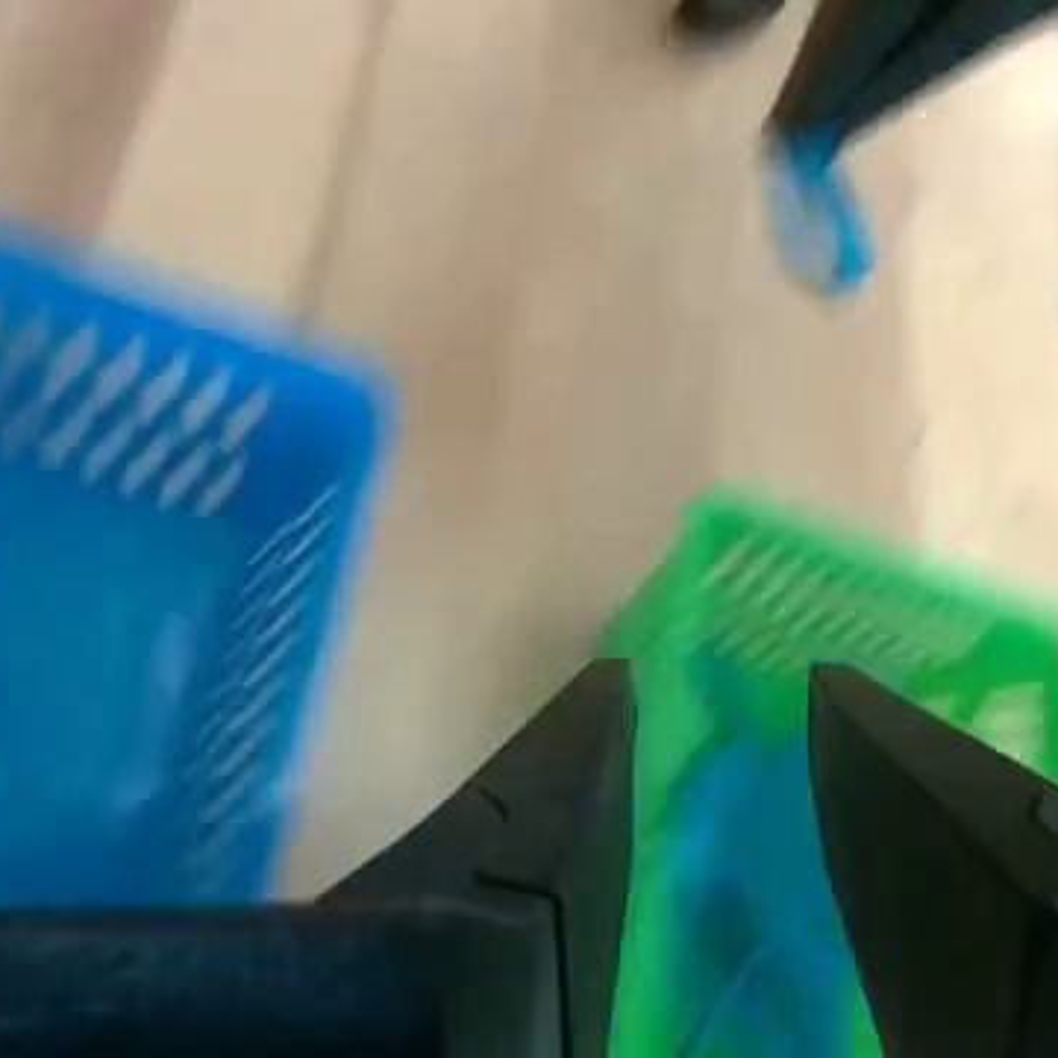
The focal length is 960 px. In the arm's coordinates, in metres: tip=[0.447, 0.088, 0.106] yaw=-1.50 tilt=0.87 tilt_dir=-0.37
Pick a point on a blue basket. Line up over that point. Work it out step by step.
Blue basket: pixel (22, 480)
Going straight down, the gripper lands at: (438, 803)
Error right in the picture ≈ -0.088 m
Error up in the picture ≈ 0.052 m
Picture right, in the arm's axes = (cos(yaw), sin(yaw)) = (cos(-1.50), sin(-1.50)) = (0.071, -0.997)
Picture up, in the arm's axes = (-sin(yaw), cos(yaw)) = (0.997, 0.071)
Move = error right × picture right + error up × picture up = -0.088 × (0.071, -0.997) + 0.052 × (0.997, 0.071) = (0.046, 0.091) m
Goal = tip + move = (0.447, 0.088) + (0.046, 0.091) = (0.493, 0.179) m
Distance to move = √(0.046² + 0.091²) = 0.102 m
Lined up before moving (within 0.02 m)? 0.102 ≥ 0.02, so no
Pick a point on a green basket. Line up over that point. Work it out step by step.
Green basket: pixel (774, 592)
Going straight down, the gripper lands at: (438, 803)
Error right in the picture ≈ 0.066 m
Error up in the picture ≈ 0.047 m
Picture right, in the arm's axes = (cos(yaw), sin(yaw)) = (cos(-1.50), sin(-1.50)) = (0.071, -0.997)
Picture up, in the arm's axes = (-sin(yaw), cos(yaw)) = (0.997, 0.071)
Move = error right × picture right + error up × picture up = 0.066 × (0.071, -0.997) + 0.047 × (0.997, 0.071) = (0.052, -0.062) m
Goal = tip + move = (0.447, 0.088) + (0.052, -0.062) = (0.499, 0.026) m
Distance to move = √(0.052² + (-0.062)²) = 0.081 m
Lined up before moving (within 0.02 m)? 0.081 ≥ 0.02, so no
